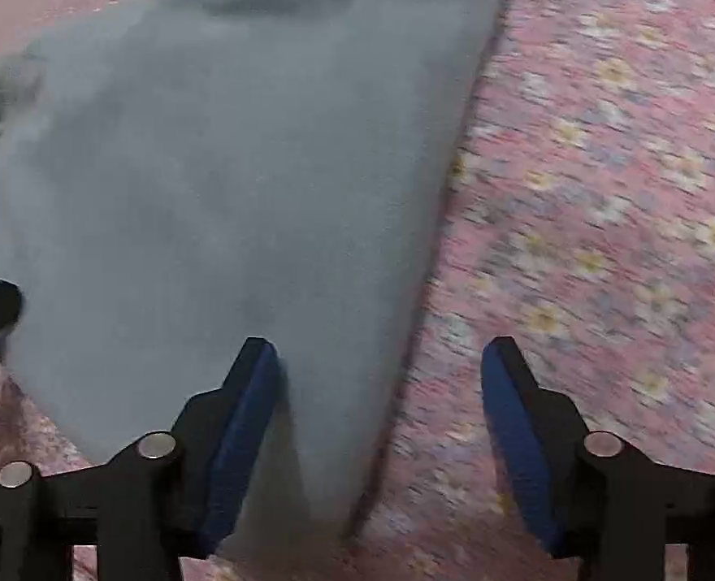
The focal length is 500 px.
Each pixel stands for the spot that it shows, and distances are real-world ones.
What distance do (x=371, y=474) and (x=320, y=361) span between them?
3.0 cm

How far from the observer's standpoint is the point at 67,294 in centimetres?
17.0

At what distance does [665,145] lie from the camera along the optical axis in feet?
0.299

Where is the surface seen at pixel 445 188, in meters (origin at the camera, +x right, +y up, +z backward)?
(0.021, 0.024, -0.116)

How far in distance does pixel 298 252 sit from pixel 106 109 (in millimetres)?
123

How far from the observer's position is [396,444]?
0.372 feet

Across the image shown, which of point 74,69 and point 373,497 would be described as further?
point 74,69

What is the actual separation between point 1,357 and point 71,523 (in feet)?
0.565

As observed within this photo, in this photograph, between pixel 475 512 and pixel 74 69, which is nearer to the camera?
pixel 475 512

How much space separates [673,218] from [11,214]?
0.263m

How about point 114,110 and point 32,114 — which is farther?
point 32,114

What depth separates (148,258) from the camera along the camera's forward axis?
0.152 metres

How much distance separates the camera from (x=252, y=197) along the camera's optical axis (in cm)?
13.4

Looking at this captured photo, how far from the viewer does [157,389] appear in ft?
0.467

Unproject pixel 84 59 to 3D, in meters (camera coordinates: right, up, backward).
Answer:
(-0.136, 0.108, -0.200)

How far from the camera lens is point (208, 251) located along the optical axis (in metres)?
0.139

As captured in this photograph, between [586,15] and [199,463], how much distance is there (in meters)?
0.134

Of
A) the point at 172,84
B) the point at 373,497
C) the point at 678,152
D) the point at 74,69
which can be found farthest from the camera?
the point at 74,69

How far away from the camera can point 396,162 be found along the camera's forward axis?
0.382ft

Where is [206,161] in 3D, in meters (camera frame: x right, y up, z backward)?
(-0.046, 0.038, -0.144)

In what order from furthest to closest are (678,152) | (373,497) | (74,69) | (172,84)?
(74,69)
(172,84)
(373,497)
(678,152)

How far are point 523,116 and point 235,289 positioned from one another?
8.6 centimetres

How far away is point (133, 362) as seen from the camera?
149mm
